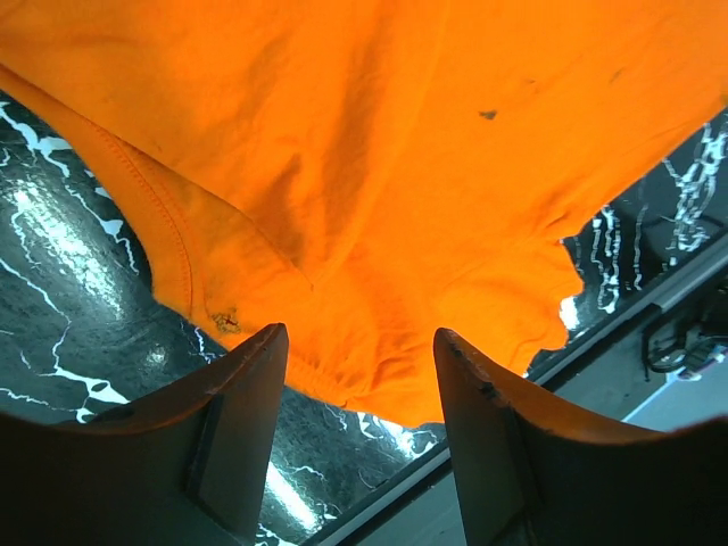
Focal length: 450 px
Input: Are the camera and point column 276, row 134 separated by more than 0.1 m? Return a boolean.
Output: true
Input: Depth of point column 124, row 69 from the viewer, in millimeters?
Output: roughly 165 mm
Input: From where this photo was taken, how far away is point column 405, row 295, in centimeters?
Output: roughly 26.1 cm
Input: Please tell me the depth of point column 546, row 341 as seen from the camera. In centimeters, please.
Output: roughly 34.0 cm
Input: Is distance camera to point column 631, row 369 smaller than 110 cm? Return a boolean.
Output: true
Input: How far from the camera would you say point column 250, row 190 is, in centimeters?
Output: roughly 20.7 cm
